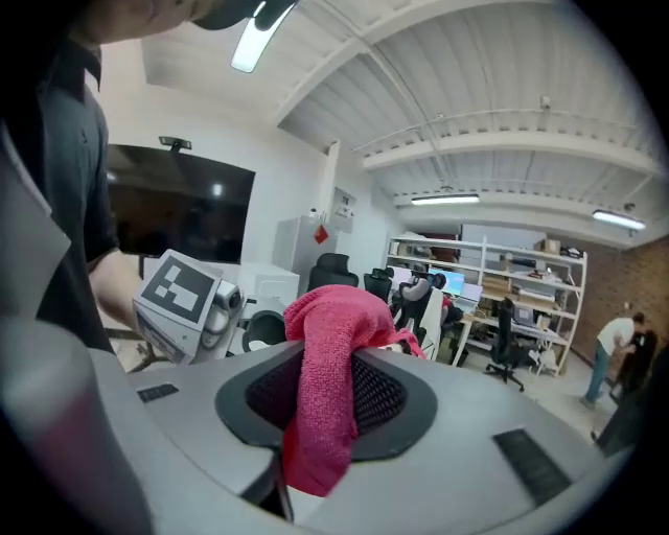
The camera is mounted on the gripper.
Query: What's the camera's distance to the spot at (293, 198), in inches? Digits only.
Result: 74.1
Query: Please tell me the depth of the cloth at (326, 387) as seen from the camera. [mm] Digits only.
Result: 73
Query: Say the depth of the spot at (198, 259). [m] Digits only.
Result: 0.876
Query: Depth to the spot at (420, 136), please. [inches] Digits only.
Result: 60.0
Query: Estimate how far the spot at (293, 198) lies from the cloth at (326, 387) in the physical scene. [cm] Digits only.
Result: 208.1
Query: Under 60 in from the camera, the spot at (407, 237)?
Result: no
